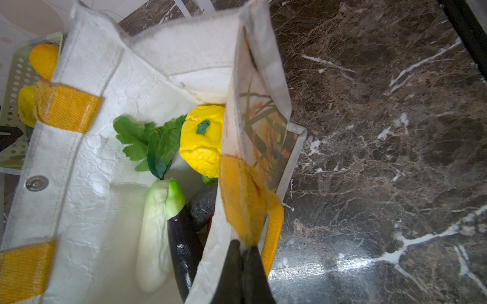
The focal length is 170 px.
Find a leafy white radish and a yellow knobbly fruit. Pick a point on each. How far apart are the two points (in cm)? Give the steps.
Leafy white radish: at (154, 237), depth ~ 20.7 cm
Yellow knobbly fruit: at (202, 139), depth ~ 14.3 cm
Gap in the image plane ~ 13.1 cm
Depth gap = 20.7 - 14.3 = 6.4 cm
Straight-line distance = sqrt(gap in the image plane**2 + depth gap**2) = sqrt(13.1**2 + 6.4**2) = 14.6 cm
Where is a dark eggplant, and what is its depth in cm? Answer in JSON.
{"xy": [184, 244], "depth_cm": 19.3}
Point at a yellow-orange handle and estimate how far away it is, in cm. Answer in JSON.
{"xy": [245, 200], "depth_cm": 8.7}
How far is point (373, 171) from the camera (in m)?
0.233
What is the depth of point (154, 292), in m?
0.215
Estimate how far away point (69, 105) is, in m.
0.146
